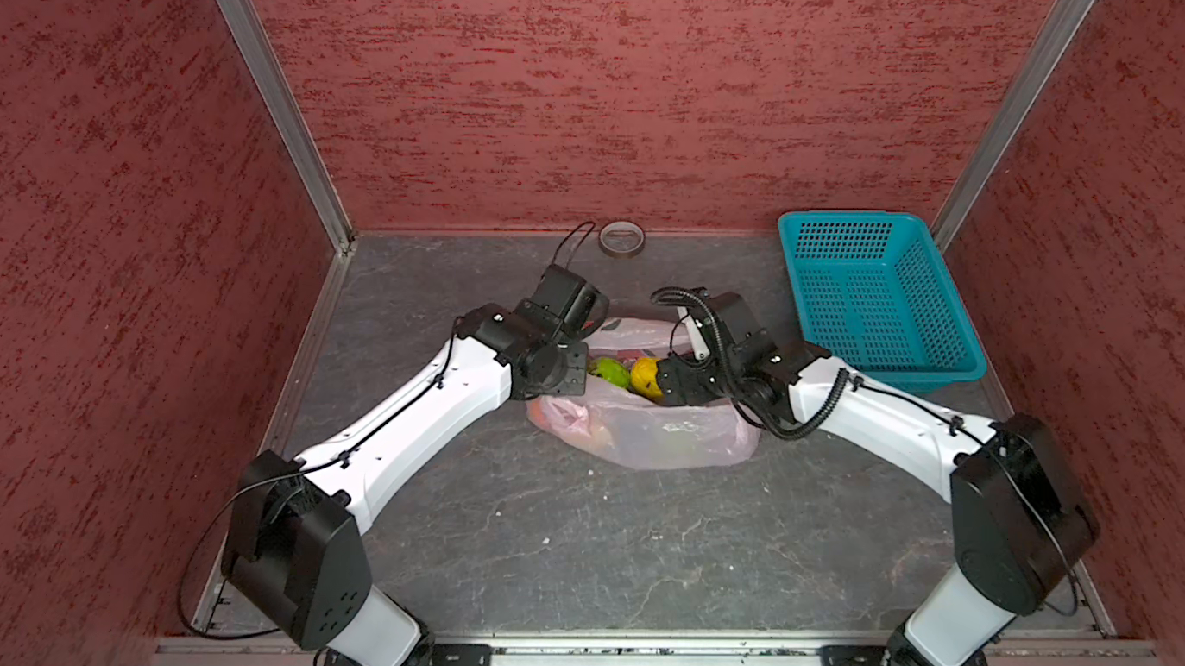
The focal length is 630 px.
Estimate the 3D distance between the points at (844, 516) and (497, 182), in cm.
81.2
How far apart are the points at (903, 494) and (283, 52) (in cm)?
115.9
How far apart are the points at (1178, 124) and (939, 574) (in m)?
0.637
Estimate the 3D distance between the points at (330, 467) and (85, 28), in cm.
57.6
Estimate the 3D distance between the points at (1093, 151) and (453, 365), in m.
0.933
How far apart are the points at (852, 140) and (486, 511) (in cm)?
86.5
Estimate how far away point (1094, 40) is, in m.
0.888
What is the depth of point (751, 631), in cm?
79.9
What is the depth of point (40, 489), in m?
0.614
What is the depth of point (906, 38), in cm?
95.7
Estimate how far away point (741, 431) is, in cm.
77.8
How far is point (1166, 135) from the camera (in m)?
0.772
